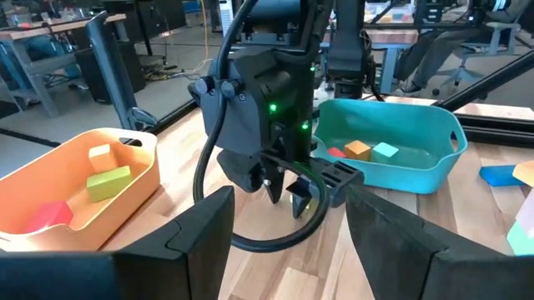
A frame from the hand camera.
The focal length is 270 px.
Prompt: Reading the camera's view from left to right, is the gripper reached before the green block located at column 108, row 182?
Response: No.

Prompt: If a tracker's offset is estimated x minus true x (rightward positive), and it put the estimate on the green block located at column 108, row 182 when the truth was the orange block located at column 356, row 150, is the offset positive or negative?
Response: Negative.

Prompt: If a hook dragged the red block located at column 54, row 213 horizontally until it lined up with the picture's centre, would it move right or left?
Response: Right.

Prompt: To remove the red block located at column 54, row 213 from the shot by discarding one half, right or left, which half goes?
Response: Left.

